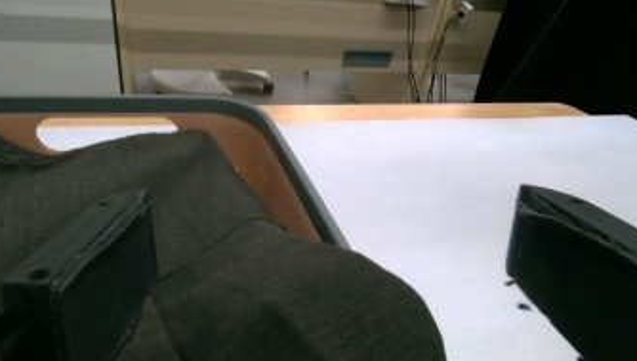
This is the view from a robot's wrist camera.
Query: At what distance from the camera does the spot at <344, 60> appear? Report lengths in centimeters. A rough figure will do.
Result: 160 cm
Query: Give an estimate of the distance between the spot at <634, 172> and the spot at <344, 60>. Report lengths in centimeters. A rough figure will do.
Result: 123 cm
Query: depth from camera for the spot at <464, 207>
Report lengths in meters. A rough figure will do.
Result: 0.37 m
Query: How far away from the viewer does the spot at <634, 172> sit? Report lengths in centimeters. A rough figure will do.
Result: 49 cm
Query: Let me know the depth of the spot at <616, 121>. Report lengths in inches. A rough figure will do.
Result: 25 in
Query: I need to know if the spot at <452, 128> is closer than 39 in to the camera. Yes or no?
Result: yes
